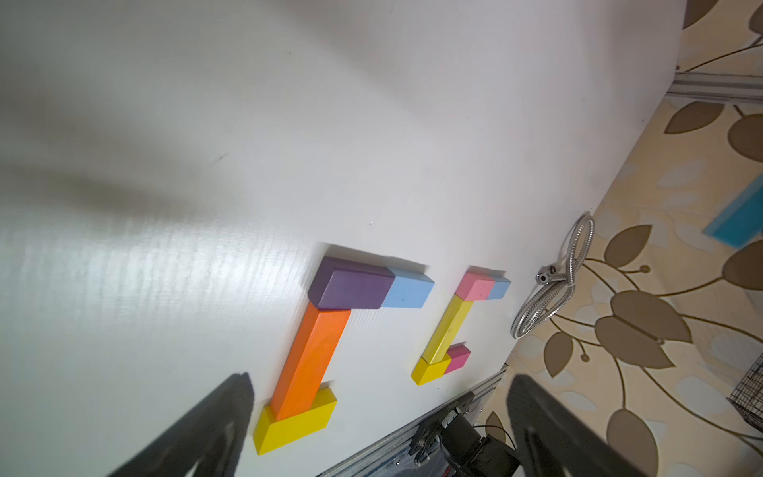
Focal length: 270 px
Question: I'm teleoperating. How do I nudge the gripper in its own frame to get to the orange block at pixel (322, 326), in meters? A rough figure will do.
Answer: In the end effector's own frame, reaching the orange block at pixel (322, 326) takes a move of 0.04 meters to the left, 0.04 meters down and 0.07 meters forward.

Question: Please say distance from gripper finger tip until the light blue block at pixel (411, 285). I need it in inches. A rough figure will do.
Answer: The light blue block at pixel (411, 285) is located 5 inches from the end effector's fingertips.

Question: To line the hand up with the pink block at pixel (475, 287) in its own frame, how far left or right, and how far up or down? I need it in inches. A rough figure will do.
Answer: The sideways and vertical offset from the gripper's axis to the pink block at pixel (475, 287) is 4 inches to the right and 4 inches down.

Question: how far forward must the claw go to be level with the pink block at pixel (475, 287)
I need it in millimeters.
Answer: The along-axis distance from the fingertips to the pink block at pixel (475, 287) works out to 190 millimeters.

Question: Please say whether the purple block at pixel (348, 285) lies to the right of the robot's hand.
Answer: nope

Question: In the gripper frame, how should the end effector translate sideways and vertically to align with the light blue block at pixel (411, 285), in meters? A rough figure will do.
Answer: To line the gripper up with the light blue block at pixel (411, 285) in its own frame, it should move 0.03 meters to the right and 0.05 meters down.

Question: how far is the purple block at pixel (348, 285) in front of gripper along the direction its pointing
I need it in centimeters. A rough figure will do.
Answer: To be level with the purple block at pixel (348, 285), the gripper must still advance 8 centimeters.

